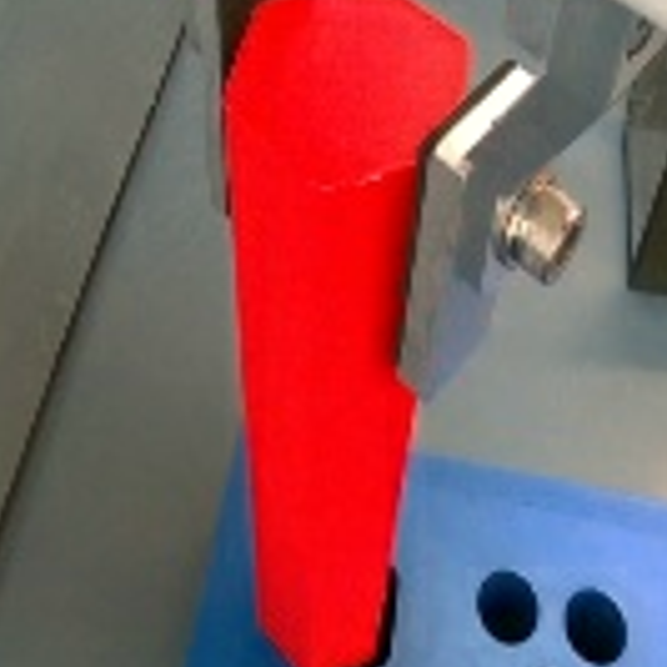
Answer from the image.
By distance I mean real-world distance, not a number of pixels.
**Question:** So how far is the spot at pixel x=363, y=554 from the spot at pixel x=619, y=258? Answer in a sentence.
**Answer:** They're about 0.239 meters apart.

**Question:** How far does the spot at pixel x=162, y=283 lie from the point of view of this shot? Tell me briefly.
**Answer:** 0.370 meters or so.

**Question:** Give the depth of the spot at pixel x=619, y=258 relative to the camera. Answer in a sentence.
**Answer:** Its depth is about 0.374 meters.

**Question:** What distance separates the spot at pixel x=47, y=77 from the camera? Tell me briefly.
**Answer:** Depth: 0.370 meters.

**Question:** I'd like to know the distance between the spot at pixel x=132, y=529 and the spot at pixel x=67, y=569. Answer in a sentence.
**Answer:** My estimate is 0.028 meters.

